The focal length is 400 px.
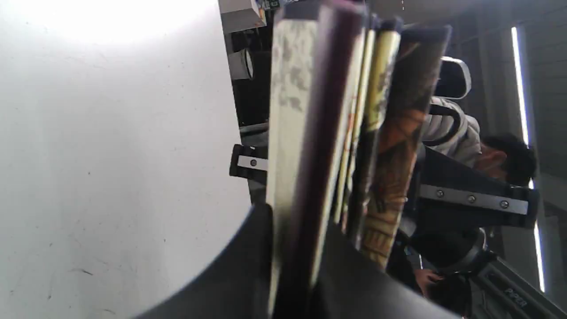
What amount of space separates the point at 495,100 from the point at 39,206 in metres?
4.568

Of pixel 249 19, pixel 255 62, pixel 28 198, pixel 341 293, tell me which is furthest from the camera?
pixel 255 62

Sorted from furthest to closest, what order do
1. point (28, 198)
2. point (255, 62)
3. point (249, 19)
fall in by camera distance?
1. point (255, 62)
2. point (249, 19)
3. point (28, 198)

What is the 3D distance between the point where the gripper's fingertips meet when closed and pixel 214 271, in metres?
0.045

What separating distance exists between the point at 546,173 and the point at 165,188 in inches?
155.70

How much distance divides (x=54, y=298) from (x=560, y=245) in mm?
4135

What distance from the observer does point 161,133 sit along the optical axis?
35.4cm

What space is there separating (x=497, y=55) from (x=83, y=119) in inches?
176.23

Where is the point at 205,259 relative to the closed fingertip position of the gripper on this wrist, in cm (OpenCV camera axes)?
(-7.8, 9.9, 29.6)

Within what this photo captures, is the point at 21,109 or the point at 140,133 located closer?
the point at 21,109

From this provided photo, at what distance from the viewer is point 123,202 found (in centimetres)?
27.9

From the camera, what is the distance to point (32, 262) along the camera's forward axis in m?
0.191

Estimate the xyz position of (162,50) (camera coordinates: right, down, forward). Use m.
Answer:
(-0.111, -0.082, 0.382)

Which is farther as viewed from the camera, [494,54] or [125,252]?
[494,54]

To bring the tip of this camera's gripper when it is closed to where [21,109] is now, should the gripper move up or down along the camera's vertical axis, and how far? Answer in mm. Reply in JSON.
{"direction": "up", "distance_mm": 42}

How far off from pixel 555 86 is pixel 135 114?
3809mm

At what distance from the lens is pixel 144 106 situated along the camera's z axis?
33.0cm

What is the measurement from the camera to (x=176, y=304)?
6.5 centimetres

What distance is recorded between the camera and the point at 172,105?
388mm

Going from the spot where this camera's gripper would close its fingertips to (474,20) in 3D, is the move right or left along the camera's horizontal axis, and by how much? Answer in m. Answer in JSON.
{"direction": "right", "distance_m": 2.110}

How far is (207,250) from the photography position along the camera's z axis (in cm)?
42.7

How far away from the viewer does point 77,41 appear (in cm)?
25.1

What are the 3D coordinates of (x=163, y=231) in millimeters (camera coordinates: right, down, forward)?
(-96, 79, 332)

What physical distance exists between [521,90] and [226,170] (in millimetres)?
3855

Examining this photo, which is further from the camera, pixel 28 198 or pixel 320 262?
pixel 28 198

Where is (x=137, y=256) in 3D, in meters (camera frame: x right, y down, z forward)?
(-0.101, 0.086, 0.288)

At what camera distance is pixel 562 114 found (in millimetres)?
3224
